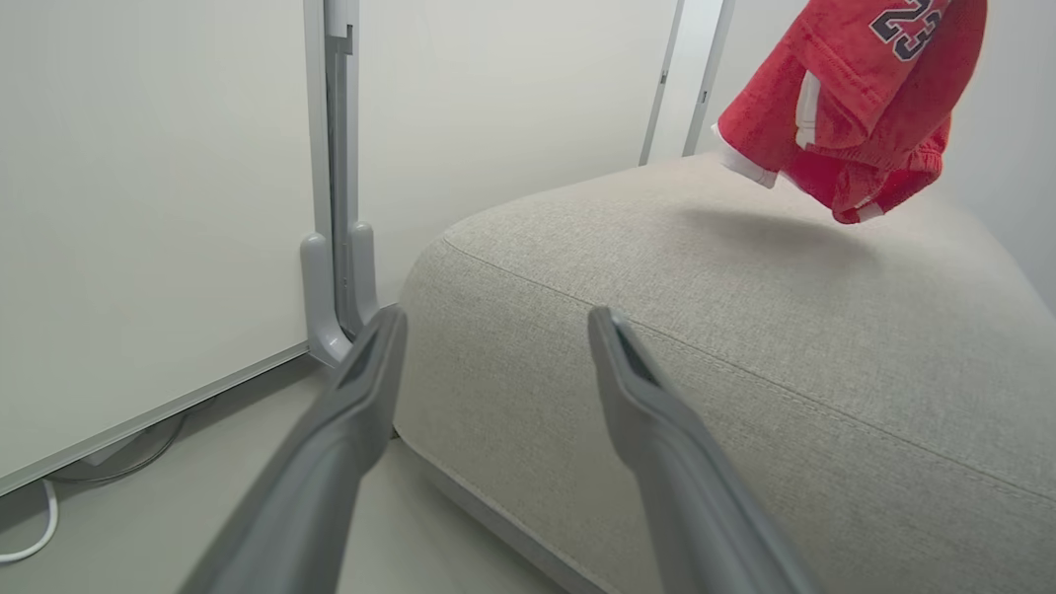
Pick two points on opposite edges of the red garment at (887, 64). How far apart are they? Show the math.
Physical size: about 12.2 cm
Endpoints: (806, 6), (950, 110)
Size in pixels = sqrt((950 - 806)^2 + (110 - 6)^2) = 178 px
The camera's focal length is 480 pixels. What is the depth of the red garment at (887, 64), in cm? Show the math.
Depth = focal length * physical size / size in pixels = 480 * 12.2 / 178 = 32.9 cm
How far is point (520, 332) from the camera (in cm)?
37.5
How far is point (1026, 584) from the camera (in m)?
0.22
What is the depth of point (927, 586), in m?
0.24
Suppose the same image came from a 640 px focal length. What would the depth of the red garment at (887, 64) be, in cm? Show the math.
Depth = focal length * physical size / size in pixels = 640 * 12.2 / 178 = 43.9 cm
